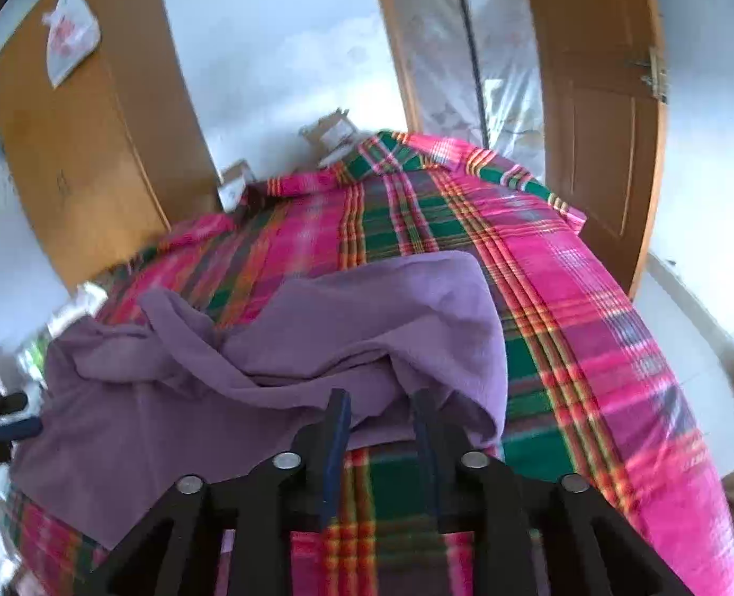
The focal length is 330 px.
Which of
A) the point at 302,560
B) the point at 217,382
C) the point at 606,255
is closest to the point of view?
the point at 302,560

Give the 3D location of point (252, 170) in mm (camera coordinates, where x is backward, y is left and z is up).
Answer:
(-1528, 594, 660)

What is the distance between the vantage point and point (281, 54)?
46.76 inches

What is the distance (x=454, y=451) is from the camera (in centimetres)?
8.0

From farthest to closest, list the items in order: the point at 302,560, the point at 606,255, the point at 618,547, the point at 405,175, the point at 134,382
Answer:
the point at 606,255 > the point at 405,175 > the point at 134,382 > the point at 302,560 > the point at 618,547

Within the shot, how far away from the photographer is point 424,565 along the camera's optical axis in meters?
0.12

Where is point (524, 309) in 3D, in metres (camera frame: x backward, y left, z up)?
(-0.248, -0.130, -0.009)

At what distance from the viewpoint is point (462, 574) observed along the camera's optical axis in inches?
4.53

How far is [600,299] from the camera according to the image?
23.2 centimetres

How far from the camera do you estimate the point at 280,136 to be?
1.44 meters

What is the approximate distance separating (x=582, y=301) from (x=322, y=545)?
0.27 metres

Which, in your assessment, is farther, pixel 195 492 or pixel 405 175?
pixel 405 175

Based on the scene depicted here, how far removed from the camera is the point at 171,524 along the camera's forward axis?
2.03 inches

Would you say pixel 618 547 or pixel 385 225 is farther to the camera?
pixel 385 225

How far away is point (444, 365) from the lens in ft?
0.57

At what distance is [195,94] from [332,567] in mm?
1828

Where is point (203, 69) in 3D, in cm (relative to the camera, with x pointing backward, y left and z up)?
(-117.1, 81.8, 113.3)

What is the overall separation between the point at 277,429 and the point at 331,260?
0.22m

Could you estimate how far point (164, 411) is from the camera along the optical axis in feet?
0.76

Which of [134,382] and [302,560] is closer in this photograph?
[302,560]

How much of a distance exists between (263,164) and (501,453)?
65.86 inches

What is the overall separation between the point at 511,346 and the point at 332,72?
1536 mm
